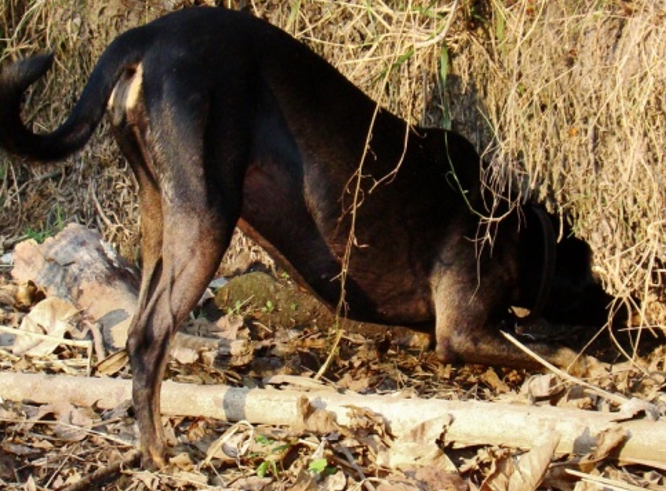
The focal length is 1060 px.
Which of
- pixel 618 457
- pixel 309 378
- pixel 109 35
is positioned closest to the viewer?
pixel 618 457

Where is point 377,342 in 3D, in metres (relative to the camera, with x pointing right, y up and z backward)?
(0.18, -0.40, -4.38)

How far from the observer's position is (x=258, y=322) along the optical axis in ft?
14.5

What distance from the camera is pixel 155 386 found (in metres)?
3.20

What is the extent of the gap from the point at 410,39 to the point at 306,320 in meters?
1.26

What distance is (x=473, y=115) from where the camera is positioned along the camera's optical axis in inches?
166

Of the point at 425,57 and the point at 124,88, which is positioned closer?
the point at 124,88

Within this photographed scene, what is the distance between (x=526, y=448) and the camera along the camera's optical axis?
299cm

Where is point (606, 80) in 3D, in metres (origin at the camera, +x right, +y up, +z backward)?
(0.97, 0.59, -3.74)

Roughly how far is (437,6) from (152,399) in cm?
182

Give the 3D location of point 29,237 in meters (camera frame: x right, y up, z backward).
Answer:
(-1.39, 0.04, -4.94)

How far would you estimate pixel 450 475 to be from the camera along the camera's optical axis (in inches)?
114

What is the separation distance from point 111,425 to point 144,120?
0.95 metres

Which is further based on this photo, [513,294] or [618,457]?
[513,294]

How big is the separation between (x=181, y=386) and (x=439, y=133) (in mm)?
1388

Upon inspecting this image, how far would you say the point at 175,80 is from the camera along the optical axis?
3.24 metres

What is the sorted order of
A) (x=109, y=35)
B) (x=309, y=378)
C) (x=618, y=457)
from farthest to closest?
(x=109, y=35)
(x=309, y=378)
(x=618, y=457)

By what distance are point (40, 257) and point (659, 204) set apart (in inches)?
95.3

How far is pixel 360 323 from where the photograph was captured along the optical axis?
4467 mm

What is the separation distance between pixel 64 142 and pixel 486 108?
5.40 feet

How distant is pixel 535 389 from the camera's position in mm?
3578

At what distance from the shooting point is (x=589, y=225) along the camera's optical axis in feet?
12.9

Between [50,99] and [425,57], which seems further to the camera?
[50,99]
